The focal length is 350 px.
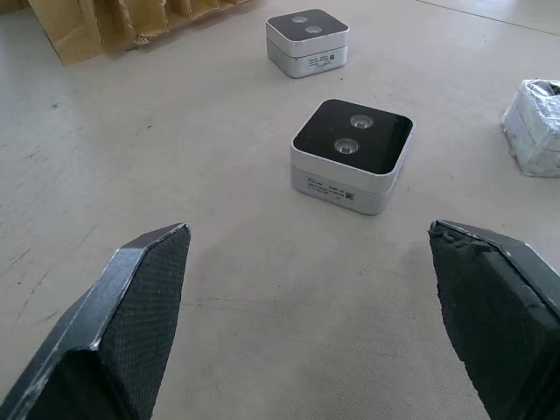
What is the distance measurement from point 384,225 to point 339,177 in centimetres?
2.5

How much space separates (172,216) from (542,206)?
14.5 centimetres

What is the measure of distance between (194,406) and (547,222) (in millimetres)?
138

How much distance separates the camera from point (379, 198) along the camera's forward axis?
129 mm

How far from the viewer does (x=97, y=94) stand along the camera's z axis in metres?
0.19

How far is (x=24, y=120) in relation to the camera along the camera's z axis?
0.583 ft

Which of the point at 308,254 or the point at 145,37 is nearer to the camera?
the point at 308,254

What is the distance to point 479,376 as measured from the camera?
7.1cm

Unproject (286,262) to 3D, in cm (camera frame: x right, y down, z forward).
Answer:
(0.3, 1.8, 11.9)

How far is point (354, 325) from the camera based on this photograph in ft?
0.34

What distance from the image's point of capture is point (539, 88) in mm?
148

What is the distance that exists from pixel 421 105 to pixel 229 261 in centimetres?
13.2

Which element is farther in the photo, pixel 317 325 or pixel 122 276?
pixel 317 325

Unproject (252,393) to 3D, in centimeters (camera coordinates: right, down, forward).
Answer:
(-0.6, 4.9, 9.2)

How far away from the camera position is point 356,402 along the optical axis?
9.0 centimetres

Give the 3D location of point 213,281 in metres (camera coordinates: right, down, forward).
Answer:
(-0.021, 0.024, 0.114)

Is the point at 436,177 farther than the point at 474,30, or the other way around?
the point at 474,30

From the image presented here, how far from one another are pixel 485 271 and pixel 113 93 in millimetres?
199

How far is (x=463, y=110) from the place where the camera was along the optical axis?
17.6cm

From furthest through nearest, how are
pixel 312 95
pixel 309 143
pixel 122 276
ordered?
1. pixel 312 95
2. pixel 309 143
3. pixel 122 276

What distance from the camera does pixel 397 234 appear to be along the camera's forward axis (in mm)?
125

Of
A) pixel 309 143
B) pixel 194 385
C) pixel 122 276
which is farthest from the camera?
pixel 309 143

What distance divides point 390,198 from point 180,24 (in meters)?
0.20
